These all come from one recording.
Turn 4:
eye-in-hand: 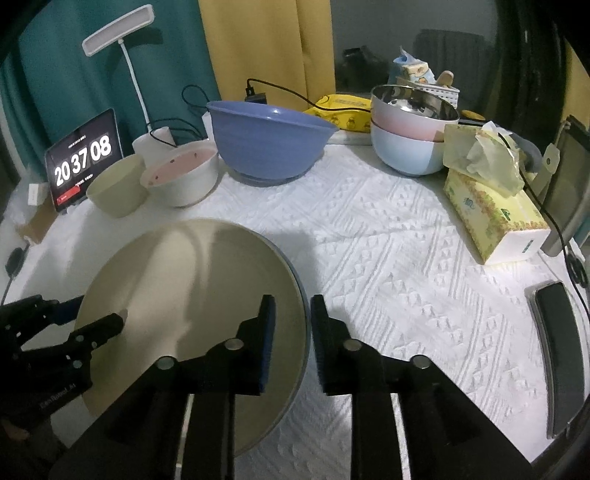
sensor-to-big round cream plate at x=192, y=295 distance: 17.6 centimetres.
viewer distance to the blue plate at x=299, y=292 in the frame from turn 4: 13.4 centimetres.
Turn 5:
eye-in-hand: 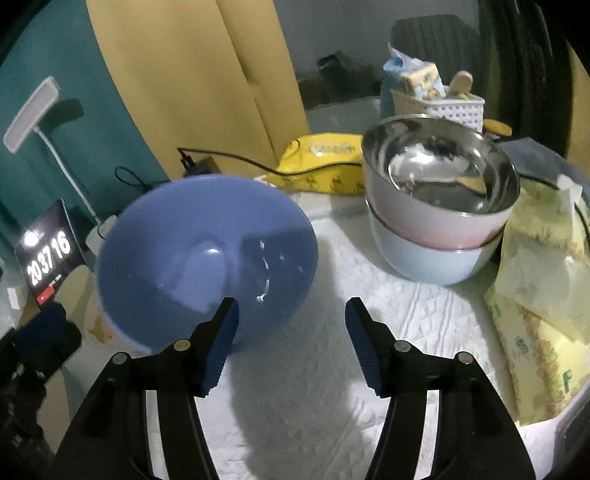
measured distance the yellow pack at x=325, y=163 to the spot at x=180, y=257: 17.6 centimetres.
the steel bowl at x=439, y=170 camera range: 14.1 centimetres.
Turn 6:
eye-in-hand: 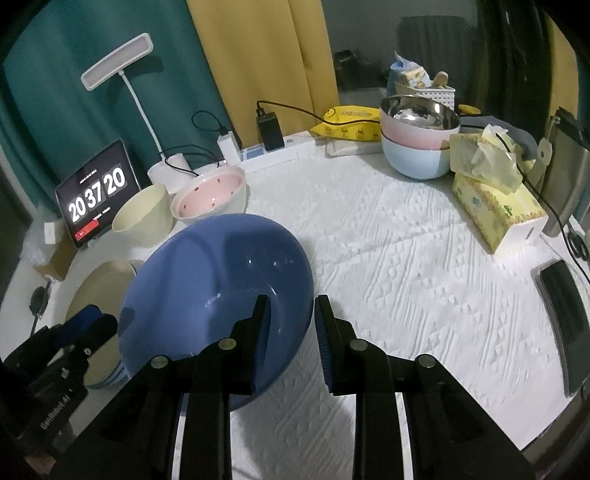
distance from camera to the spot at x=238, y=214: 19.1 centimetres.
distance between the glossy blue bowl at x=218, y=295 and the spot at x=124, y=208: 28.9 centimetres.
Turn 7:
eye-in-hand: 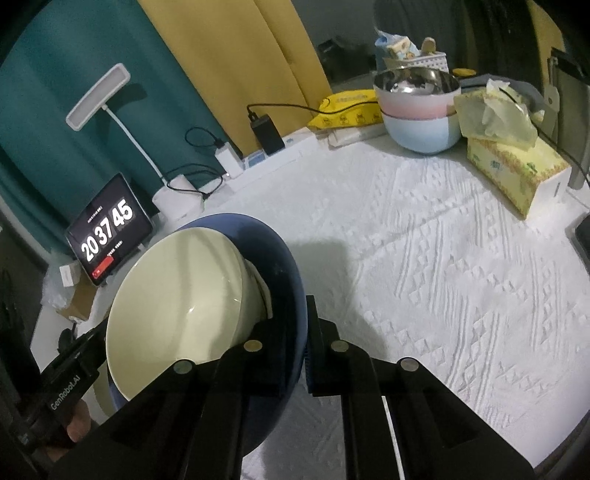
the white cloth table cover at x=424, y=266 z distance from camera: 17.3 centimetres.
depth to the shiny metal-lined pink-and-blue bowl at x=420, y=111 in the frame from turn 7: 18.9 centimetres.
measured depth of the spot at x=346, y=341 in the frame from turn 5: 15.6 centimetres.
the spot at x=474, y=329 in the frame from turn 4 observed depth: 12.8 centimetres.
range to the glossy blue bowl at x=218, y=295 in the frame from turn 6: 21.2 centimetres.
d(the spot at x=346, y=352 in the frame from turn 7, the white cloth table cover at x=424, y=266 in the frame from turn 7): 14.0 centimetres.
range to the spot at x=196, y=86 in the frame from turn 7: 31.2 centimetres.
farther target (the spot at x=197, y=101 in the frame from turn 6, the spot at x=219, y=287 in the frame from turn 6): The spot at x=197, y=101 in the frame from turn 6.
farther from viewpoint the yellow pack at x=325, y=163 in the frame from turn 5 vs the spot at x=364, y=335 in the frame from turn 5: The yellow pack at x=325, y=163 in the frame from turn 5.
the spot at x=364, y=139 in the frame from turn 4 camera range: 33.3 centimetres.
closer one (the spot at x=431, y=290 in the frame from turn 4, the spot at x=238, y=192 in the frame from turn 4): The spot at x=431, y=290 in the frame from turn 4.
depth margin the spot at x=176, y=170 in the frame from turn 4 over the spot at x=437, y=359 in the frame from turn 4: 18.7 centimetres.
